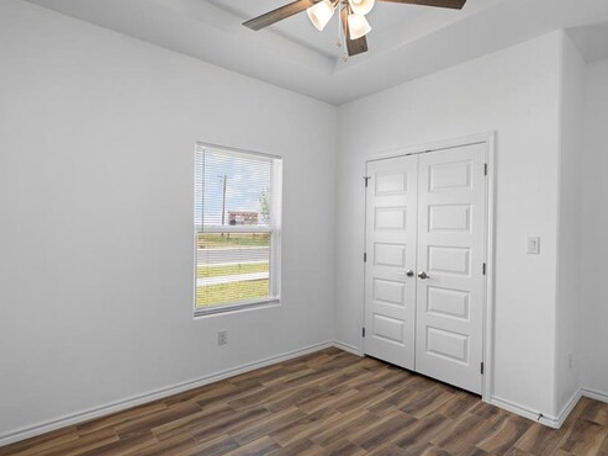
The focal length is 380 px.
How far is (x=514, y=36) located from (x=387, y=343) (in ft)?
9.41

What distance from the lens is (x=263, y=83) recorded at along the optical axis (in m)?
3.67

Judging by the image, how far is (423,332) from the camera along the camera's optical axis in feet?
11.3

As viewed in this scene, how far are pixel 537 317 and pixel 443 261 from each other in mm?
835

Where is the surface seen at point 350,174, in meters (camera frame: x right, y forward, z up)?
(0.53, 4.17, 0.60)

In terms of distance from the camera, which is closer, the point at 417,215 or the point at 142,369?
the point at 142,369

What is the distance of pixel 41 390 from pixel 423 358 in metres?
2.96

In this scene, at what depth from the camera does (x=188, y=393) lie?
3136 millimetres

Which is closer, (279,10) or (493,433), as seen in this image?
(279,10)

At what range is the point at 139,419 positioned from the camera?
2724 mm

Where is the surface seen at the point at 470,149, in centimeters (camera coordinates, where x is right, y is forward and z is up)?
(140, 311, 66)

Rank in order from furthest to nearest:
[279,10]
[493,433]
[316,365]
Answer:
1. [316,365]
2. [493,433]
3. [279,10]

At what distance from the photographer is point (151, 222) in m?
2.98

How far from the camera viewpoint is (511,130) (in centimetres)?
286

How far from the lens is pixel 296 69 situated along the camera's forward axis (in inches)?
133

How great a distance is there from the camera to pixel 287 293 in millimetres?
3880

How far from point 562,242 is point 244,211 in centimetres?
265

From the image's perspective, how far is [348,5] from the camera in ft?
6.31

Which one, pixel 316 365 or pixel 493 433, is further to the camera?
pixel 316 365

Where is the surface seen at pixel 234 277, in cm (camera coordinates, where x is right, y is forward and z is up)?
(-65, 360, -47)

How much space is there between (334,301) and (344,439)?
1.95 m

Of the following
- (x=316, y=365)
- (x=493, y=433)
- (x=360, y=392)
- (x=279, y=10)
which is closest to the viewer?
(x=279, y=10)

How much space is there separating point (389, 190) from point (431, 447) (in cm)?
225
